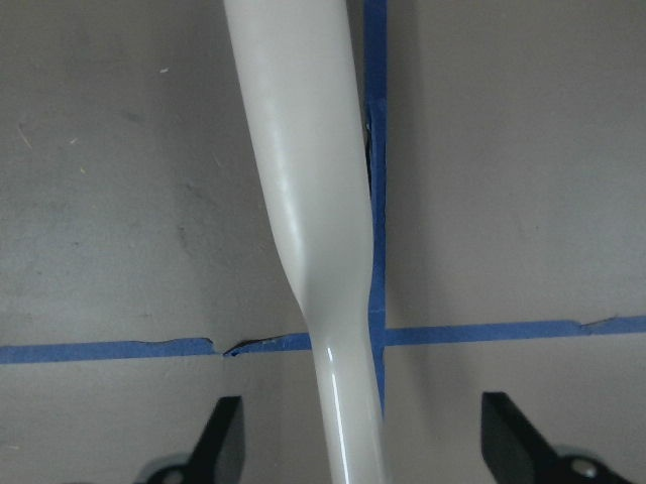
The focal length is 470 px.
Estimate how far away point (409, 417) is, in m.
0.26
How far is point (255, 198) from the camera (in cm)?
21.9
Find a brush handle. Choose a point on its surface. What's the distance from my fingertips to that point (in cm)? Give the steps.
Where the fingertips would meet: pixel (360, 412), depth ~ 16.0 cm
Brush handle: pixel (293, 49), depth ~ 15.2 cm
Forward = object depth - fingertip depth = 15.2 - 16.0 = -0.8 cm
Right of the fingertips ~ -2.2 cm
Down from the fingertips ~ -12.1 cm
Straight-line distance = sqrt(forward**2 + right**2 + down**2) = sqrt((-0.8)**2 + (-2.2)**2 + (-12.1)**2) = 12.3 cm
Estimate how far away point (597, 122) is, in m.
0.21
